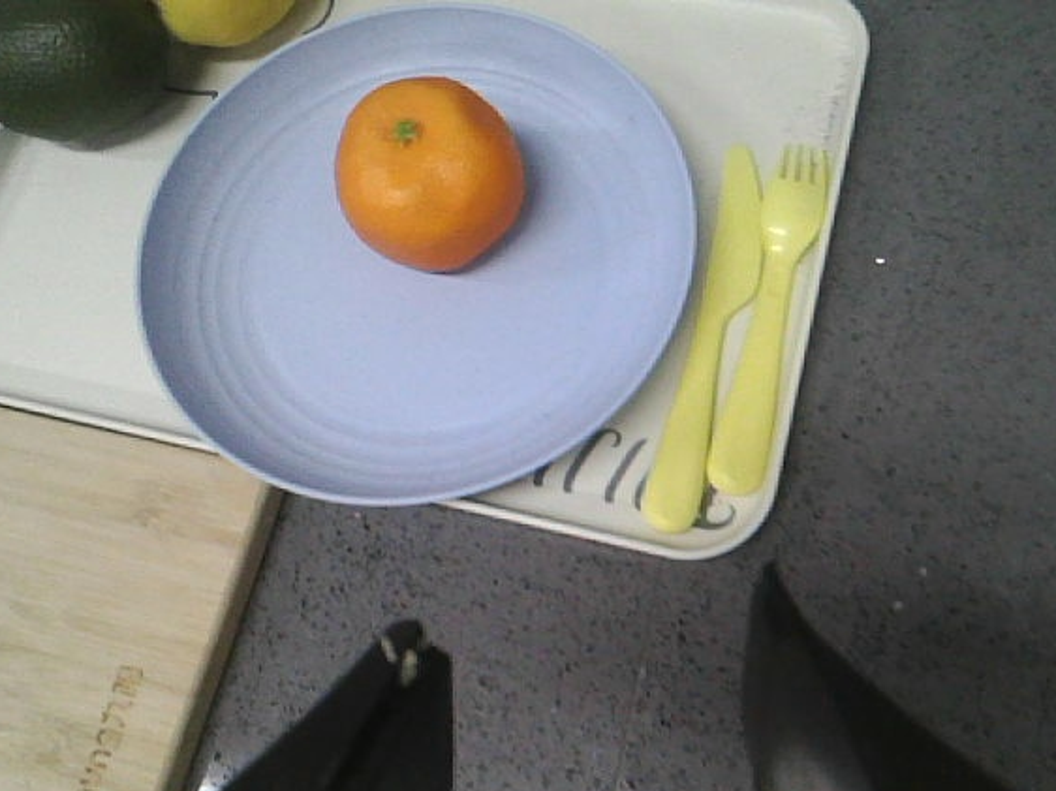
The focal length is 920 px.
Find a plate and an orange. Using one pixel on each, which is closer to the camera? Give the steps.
Plate: pixel (357, 376), depth ≈ 38.2 cm
Orange: pixel (427, 160), depth ≈ 33.5 cm
Compare the depths: 33.5 < 38.2
Closer to the camera: orange
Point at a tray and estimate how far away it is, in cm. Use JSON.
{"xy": [761, 74], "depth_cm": 40.6}
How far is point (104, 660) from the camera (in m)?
0.344
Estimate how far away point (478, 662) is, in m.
0.347
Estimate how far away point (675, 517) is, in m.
0.347
